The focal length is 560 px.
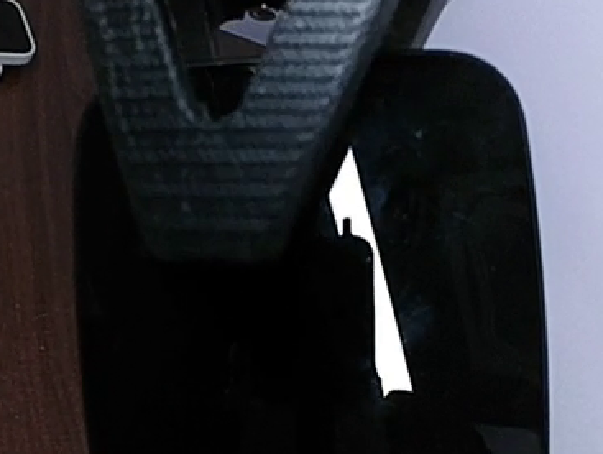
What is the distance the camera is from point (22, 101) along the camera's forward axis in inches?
15.55

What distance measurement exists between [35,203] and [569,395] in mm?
551

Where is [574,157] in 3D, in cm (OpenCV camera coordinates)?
(31.0, -8.1, 58.1)

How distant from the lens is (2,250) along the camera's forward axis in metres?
0.321

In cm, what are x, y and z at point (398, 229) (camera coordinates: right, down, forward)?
(1.4, 0.0, 8.0)

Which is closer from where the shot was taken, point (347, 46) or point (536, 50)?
point (347, 46)

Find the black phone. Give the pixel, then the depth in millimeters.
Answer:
(451,339), 79 millimeters

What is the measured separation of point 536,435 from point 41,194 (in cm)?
36.4

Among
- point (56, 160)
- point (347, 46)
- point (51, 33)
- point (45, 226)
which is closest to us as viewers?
point (347, 46)

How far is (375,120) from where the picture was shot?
80 mm

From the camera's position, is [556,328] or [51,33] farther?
[556,328]

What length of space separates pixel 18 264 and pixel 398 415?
0.314 metres

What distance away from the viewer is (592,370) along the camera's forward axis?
530 mm

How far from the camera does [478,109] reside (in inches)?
3.18

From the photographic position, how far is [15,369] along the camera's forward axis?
287 millimetres

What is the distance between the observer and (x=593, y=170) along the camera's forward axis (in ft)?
1.841

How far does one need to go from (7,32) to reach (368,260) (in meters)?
0.429

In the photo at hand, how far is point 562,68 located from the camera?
601 millimetres
